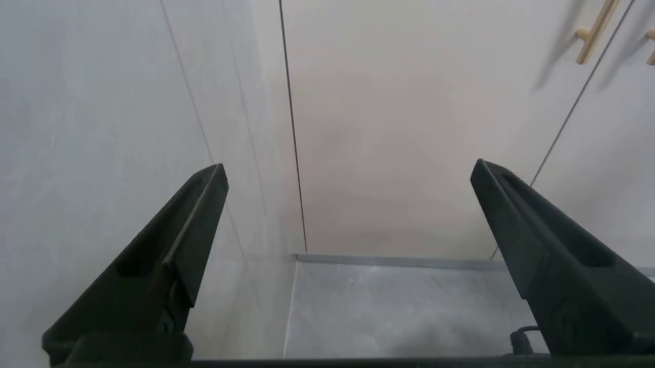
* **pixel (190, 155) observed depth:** 31.8 centimetres
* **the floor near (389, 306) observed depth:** 72.5 centimetres
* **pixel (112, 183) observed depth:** 22.2 centimetres
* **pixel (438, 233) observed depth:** 73.1 centimetres
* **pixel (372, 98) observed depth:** 51.9 centimetres
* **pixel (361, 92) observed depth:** 51.2 centimetres
